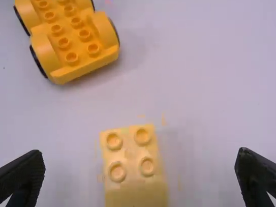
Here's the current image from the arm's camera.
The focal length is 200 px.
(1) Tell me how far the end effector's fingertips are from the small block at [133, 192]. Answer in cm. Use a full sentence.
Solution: Right now, the small block at [133, 192] is 1.6cm from the gripper tips.
